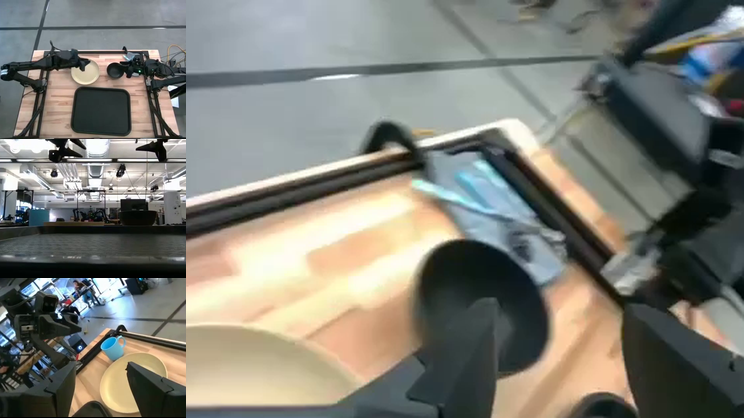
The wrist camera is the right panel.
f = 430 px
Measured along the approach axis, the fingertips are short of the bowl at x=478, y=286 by 35.9 centimetres.
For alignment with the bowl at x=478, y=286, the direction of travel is left.
